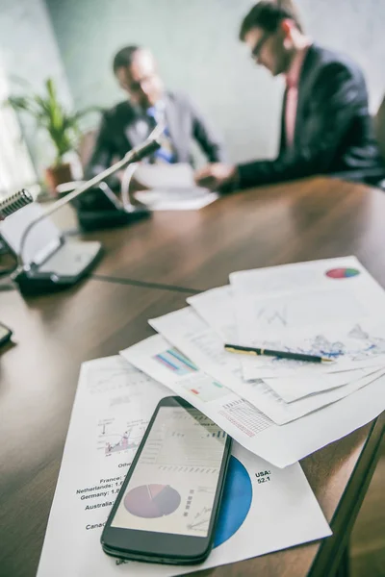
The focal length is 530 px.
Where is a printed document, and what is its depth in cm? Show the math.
Position in the image: (230, 372)
Endpoints: (149, 322), (320, 407)
Span in pixels = sqrt((320 - 149)**2 + (407 - 322)**2) = 191 px
Physical span ~ 21.7 cm
Depth = focal length * physical span / span in pixels = 530 * 21.7 / 191 = 60.2 cm
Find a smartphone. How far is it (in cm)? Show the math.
Position in the image: (170, 489)
Endpoints: (145, 560), (197, 410)
Span in pixels = sqrt((197 - 145)**2 + (560 - 410)**2) = 159 px
Physical span ~ 13.9 cm
Depth = focal length * physical span / span in pixels = 530 * 13.9 / 159 = 46.3 cm
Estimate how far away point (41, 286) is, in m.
0.83
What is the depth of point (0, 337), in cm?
71.1
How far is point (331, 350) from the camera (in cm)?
58.7
